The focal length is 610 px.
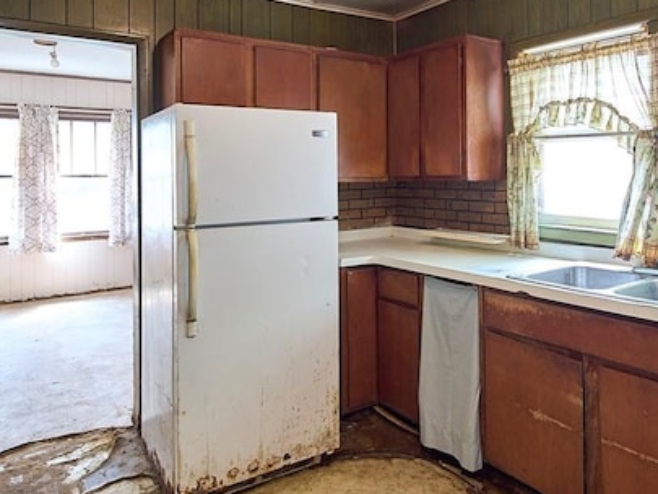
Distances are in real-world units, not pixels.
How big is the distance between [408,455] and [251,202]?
4.62 ft

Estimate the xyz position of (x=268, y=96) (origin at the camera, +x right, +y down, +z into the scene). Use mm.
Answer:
(-314, -806, 3338)

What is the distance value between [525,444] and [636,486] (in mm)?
491

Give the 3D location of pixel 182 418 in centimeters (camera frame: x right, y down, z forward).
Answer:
(-58, 68, 248)

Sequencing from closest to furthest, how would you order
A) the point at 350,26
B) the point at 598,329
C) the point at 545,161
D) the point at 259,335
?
the point at 598,329, the point at 259,335, the point at 545,161, the point at 350,26

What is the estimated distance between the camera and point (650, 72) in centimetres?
247

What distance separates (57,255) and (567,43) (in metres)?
5.92

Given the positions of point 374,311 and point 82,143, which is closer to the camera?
point 374,311

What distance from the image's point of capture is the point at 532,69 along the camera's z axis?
3.04 meters

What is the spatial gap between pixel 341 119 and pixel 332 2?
750 mm

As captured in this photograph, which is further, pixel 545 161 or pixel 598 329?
pixel 545 161

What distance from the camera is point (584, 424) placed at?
2146mm

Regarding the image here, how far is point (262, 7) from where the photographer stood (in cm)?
357

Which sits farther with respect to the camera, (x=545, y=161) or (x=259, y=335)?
(x=545, y=161)

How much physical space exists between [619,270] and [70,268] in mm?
6109

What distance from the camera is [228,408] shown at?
2.58m

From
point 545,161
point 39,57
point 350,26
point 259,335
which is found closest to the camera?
point 259,335

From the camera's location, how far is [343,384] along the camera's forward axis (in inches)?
129

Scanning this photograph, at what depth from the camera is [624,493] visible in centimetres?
202

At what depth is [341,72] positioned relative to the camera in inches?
140

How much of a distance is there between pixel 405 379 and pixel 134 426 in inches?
58.3

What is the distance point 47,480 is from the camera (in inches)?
111

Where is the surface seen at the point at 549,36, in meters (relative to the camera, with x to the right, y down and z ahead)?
(1.10, -1.05, 2.96)
